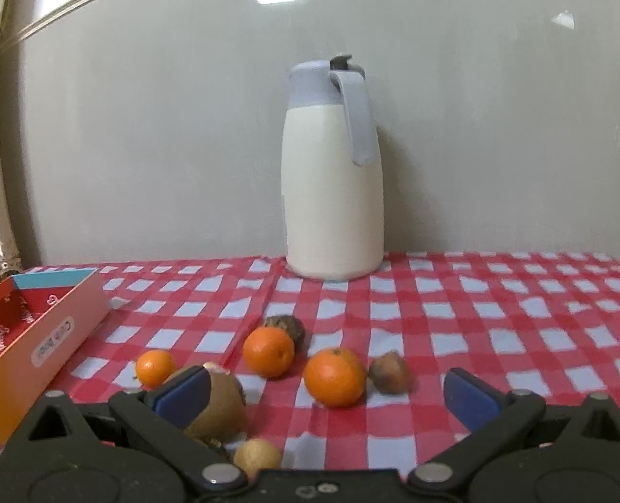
In this image, is the larger mandarin seen at (x=335, y=377) over 300 mm away from the camera? Reply YES or NO.
NO
How far from the camera would you say point (x=521, y=11) is?
406 mm
Please determine whether point (x=184, y=274) is closer to the camera than point (x=313, y=379). Reply YES or NO.
NO
From the camera's point of view, which is nearer: point (x=346, y=426) or point (x=90, y=21)?
point (x=346, y=426)
Based on this photo, what's the distance between the larger mandarin seen at (x=335, y=377) and point (x=400, y=450)?
63 mm
Work out how far point (x=90, y=21) is from point (x=346, y=426).
776 mm
What's the range from the camera to point (x=400, y=450)?
185 mm
